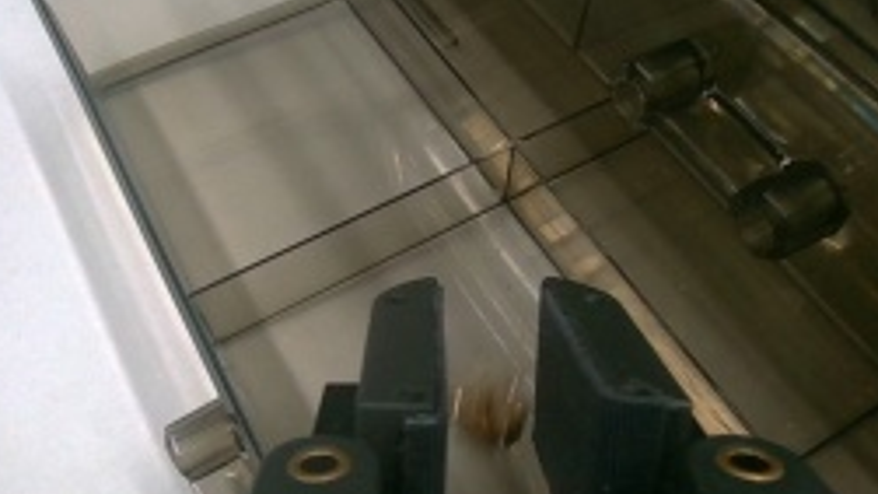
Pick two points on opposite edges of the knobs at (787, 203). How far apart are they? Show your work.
Real span ≈ 1.1 cm
Edge pixels: (771, 171), (808, 246)
Span in pixels = √((808 - 771)² + (246 - 171)²) = 84 px
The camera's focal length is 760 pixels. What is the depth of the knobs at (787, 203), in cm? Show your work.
Depth = focal length · real span / span in pixels = 760 · 1.1 / 84 = 10.0 cm
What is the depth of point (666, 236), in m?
0.14
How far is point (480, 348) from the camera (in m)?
0.13
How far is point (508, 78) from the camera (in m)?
0.16
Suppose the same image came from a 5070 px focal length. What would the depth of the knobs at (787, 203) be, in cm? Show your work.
Depth = focal length · real span / span in pixels = 5070 · 1.1 / 84 = 66.4 cm
